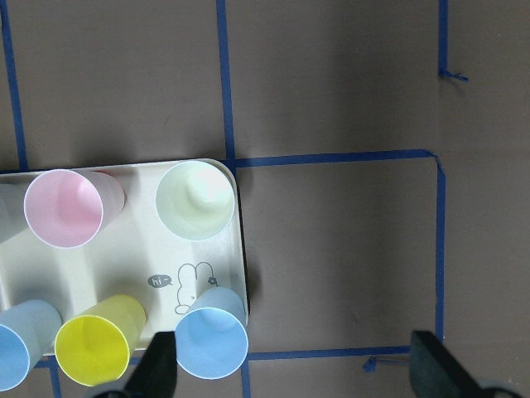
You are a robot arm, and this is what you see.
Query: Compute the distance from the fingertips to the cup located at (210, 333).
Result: 317 millimeters
